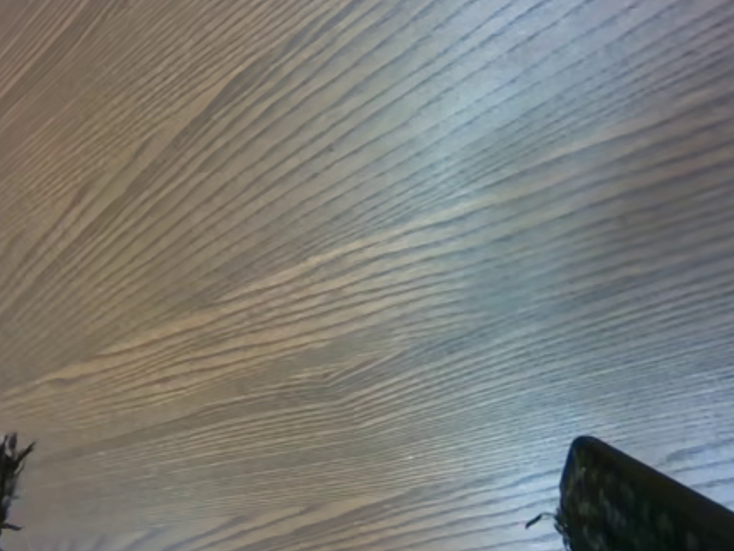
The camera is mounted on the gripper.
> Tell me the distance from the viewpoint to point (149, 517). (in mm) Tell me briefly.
About 473 millimetres from the camera.
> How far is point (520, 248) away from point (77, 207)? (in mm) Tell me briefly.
Close to 318 millimetres.
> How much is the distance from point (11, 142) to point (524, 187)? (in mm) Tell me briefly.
They're about 382 millimetres apart.
